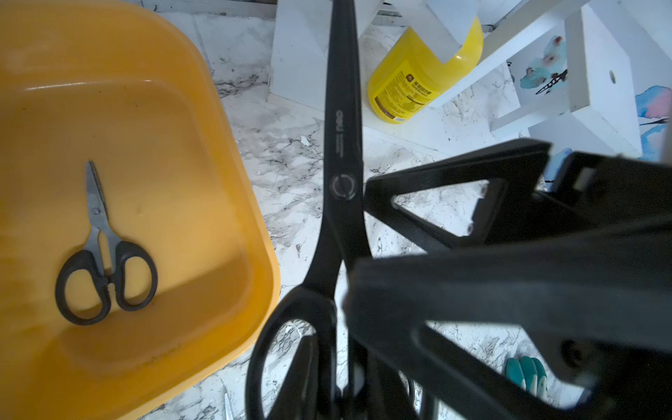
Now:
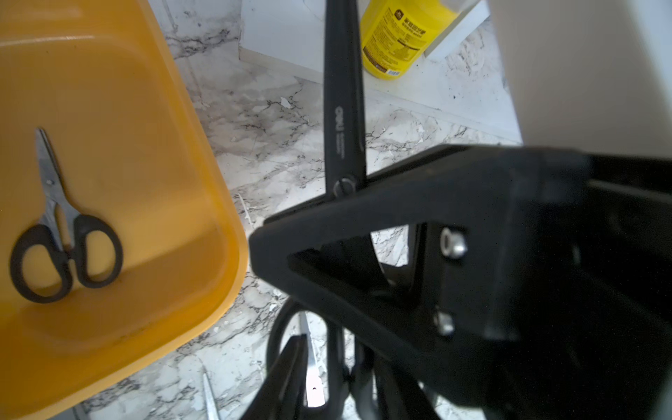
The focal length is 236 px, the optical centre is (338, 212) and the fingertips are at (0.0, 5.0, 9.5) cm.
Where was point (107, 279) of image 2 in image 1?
[143, 302]
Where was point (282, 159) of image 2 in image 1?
[301, 191]
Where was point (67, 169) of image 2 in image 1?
[110, 199]
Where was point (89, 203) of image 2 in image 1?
[129, 230]
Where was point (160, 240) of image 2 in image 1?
[192, 265]
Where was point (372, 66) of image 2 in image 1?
[382, 113]
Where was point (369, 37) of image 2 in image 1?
[381, 90]
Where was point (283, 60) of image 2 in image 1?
[304, 103]
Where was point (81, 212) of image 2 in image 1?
[122, 239]
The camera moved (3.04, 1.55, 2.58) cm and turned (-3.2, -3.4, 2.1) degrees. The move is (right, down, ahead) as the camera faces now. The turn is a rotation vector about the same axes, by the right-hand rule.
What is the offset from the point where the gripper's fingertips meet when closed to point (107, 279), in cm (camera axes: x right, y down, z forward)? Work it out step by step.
Match in image 1: (143, 302)
Lens distortion: small
With the camera's turn undone = (143, 302) rotated by (3.2, 3.4, -2.1) degrees = (172, 290)
Parallax in x = 172 - 107 = 65 px
Pixels from centre = 172 - 338 = -166 px
Depth = (focal length × move right - pixels from centre × move ahead) / parallax = (236 × 3.04 - (-166) × 2.58) / 65 = (717.44 - (-428.28)) / 65 = 1145.72 / 65 = 17.6 cm
Right of the camera ≈ -17.3 cm
Down from the camera ≈ 4.7 cm
From the fingertips = (right, down, depth) - fingertips = (-17.3, 4.7, 17.6) - (0.0, 5.0, 9.5) = (-17.3, -0.3, 8.1) cm
Between the fingers? no
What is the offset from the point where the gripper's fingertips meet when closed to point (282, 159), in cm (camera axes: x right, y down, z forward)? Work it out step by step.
Match in image 1: (301, 191)
Lens distortion: small
With the camera's turn undone = (301, 191) rotated by (3.2, 3.4, -2.1) degrees = (314, 179)
Parallax in x = 314 - 282 = 32 px
Pixels from centre = 314 - 338 = -24 px
Depth = (focal length × move right - pixels from centre × move ahead) / parallax = (236 × 3.04 - (-24) × 2.58) / 32 = (717.44 - (-61.92)) / 32 = 779.36 / 32 = 24.4 cm
Right of the camera ≈ -5.7 cm
Down from the camera ≈ -5.1 cm
From the fingertips = (right, down, depth) - fingertips = (-5.7, -5.1, 24.4) - (0.0, 5.0, 9.5) = (-5.7, -10.1, 14.9) cm
Between the fingers? no
